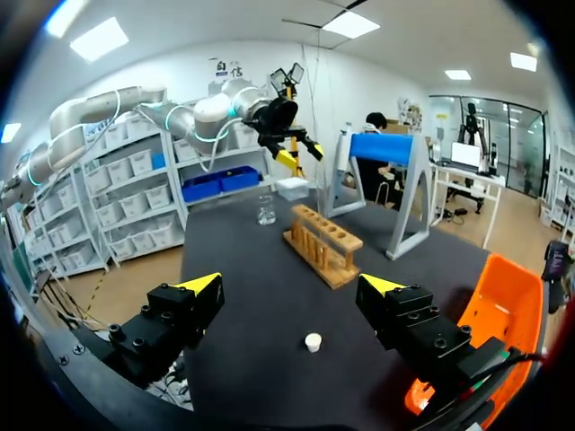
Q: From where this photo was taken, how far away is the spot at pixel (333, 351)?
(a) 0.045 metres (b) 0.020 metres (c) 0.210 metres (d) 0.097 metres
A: c
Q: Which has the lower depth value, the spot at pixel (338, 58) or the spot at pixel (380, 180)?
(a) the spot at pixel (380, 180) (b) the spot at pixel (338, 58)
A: a
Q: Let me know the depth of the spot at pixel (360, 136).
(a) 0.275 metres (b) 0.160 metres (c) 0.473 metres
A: c
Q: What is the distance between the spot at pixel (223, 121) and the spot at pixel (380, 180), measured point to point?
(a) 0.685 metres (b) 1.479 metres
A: b
